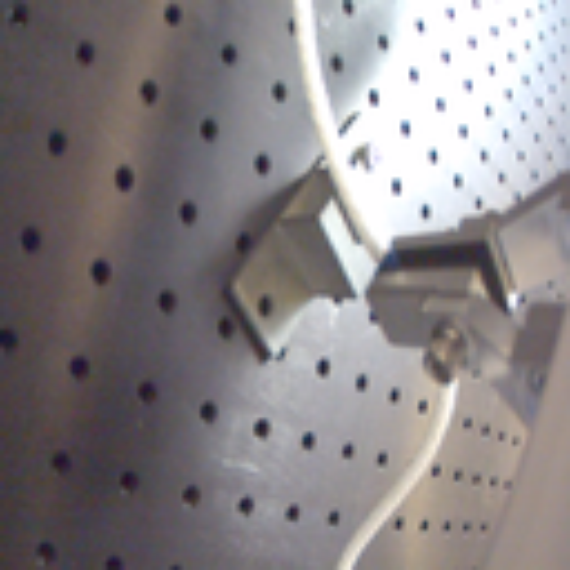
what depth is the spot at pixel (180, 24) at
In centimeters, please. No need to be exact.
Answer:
15 cm
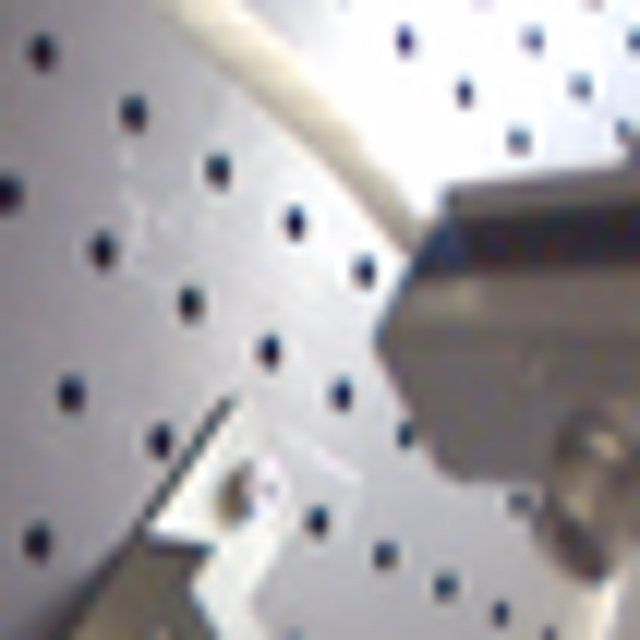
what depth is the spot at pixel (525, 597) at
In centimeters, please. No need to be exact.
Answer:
36 cm
